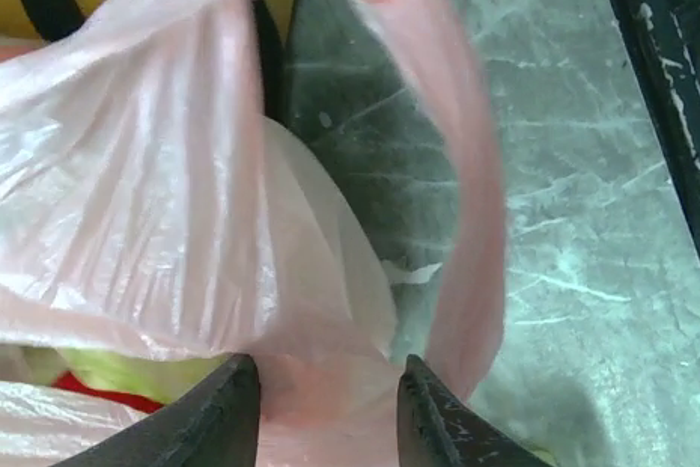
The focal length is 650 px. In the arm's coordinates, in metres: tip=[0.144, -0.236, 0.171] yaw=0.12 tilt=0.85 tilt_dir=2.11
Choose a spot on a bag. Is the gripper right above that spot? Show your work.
Bag: at (73, 204)
Spot straight below the gripper: (330, 366)
Gap right in the image ≈ -0.061 m
Gap up in the image ≈ 0.036 m
Image right, in the arm's axes = (cos(yaw), sin(yaw)) = (cos(0.12), sin(0.12)) = (0.993, 0.120)
Image up, in the arm's axes = (-sin(yaw), cos(yaw)) = (-0.120, 0.993)
Move = gap right * image right + gap up * image up = -0.061 * (0.993, 0.120) + 0.036 * (-0.120, 0.993) = (-0.065, 0.028) m
New position = tip + move = (0.144, -0.236) + (-0.065, 0.028) = (0.079, -0.208) m
Length of the move = sqrt((-0.065)^2 + 0.028^2) = 0.071 m
Lined up (within 0.02 m)? 0.071 >= 0.02, so no
